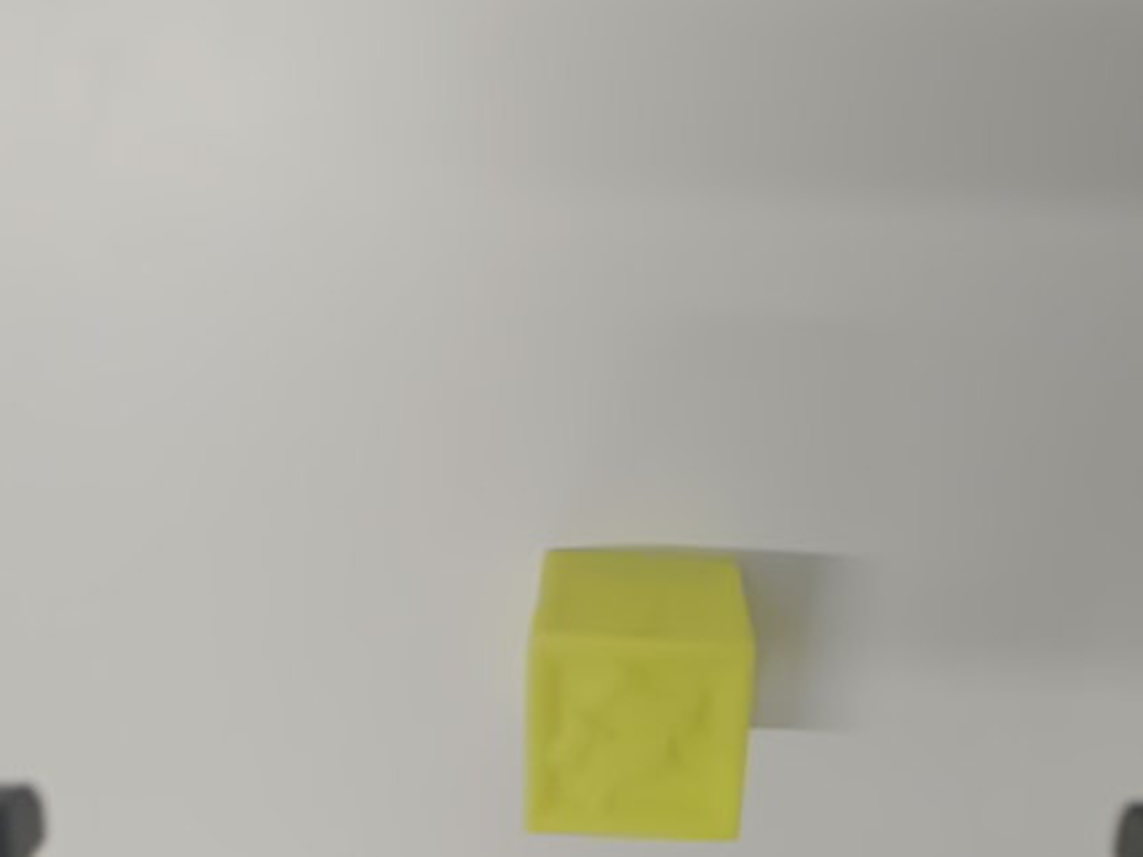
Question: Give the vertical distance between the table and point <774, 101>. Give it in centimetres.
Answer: It's 0.0 centimetres up.

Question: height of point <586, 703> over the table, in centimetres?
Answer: It's 5.4 centimetres up.

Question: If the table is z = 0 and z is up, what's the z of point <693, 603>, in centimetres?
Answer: Its height is 2.8 centimetres.

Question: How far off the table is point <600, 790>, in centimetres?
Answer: It's 5.5 centimetres up.

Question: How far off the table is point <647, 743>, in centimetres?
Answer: It's 5.4 centimetres up.

